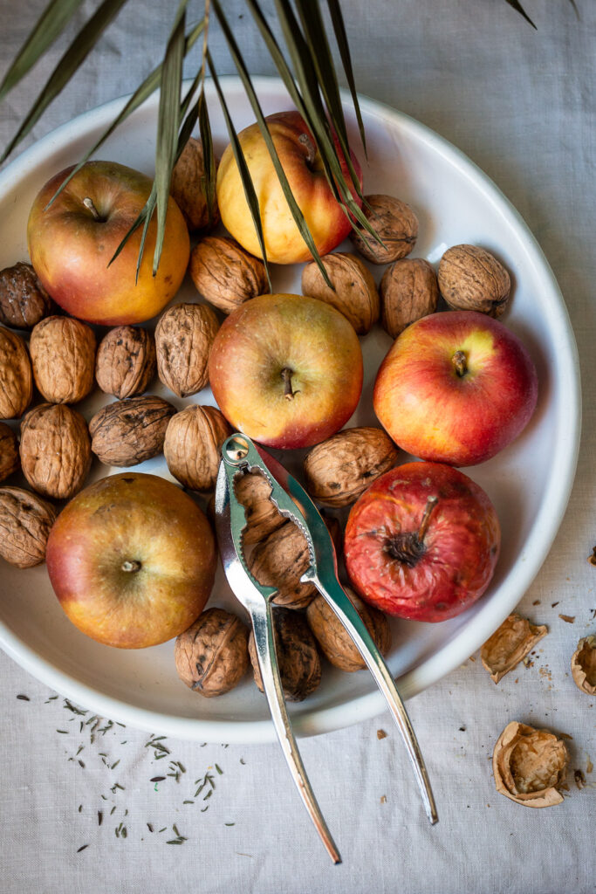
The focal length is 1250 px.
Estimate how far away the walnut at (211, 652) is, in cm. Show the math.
Endpoints: (211, 608), (211, 697)
Real size ~ 3.8 cm
Apparent size = 697 - 608 = 89 px
Distance from the camera = focal length * real size / apparent size = 1250 * 3.8 / 89 = 53.4 cm
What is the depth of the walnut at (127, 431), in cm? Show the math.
Endpoints: (88, 425), (167, 425)
Real size ~ 3.5 cm
Apparent size = 167 - 88 = 79 px
Distance from the camera = focal length * real size / apparent size = 1250 * 3.5 / 79 = 55.4 cm
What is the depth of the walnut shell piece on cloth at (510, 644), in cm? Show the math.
Endpoints: (545, 625), (494, 682)
Real size ~ 3.5 cm
Apparent size = sqrt((545 - 494)**2 + (682 - 625)**2) = 76 px
Distance from the camera = focal length * real size / apparent size = 1250 * 3.5 / 76 = 57.6 cm
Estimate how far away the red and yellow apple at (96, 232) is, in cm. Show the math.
Endpoints: (108, 162), (108, 326)
Real size ~ 7.0 cm
Apparent size = 326 - 162 = 164 px
Distance from the camera = focal length * real size / apparent size = 1250 * 7.0 / 164 = 53.4 cm
